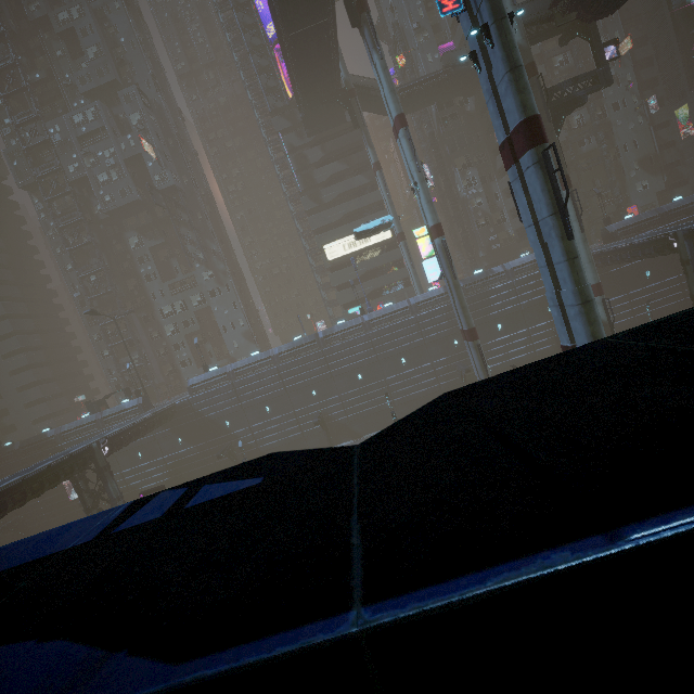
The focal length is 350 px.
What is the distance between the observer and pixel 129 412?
146ft

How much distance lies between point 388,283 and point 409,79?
98.1 feet

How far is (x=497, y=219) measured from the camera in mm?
52406

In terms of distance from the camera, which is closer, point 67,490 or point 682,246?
point 682,246

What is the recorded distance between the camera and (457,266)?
64.4 meters

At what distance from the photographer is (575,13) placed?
80.2 feet

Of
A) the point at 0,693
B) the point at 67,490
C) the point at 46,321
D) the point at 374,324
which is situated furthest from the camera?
the point at 46,321

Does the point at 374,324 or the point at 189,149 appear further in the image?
the point at 189,149

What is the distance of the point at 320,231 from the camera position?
5362 centimetres

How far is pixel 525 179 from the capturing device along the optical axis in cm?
1382

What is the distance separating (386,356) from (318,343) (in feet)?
27.9

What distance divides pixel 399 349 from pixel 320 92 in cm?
3264

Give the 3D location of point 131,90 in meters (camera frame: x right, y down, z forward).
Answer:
(-31.52, -37.55, 50.81)

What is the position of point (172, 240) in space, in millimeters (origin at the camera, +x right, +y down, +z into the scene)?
(-29435, -18065, 58688)

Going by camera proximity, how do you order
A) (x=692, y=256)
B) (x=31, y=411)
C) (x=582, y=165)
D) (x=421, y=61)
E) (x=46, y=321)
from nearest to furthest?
(x=692, y=256) < (x=421, y=61) < (x=582, y=165) < (x=31, y=411) < (x=46, y=321)

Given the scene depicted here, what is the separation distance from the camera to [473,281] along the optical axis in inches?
1635

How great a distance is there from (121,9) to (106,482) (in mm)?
68003

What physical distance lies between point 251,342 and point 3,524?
131ft

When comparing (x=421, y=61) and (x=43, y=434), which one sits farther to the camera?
(x=421, y=61)

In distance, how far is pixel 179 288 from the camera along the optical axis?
57.3m

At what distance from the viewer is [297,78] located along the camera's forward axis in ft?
127

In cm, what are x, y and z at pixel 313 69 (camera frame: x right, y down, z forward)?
(-362, -3037, 3803)

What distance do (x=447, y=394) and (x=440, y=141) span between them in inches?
2369
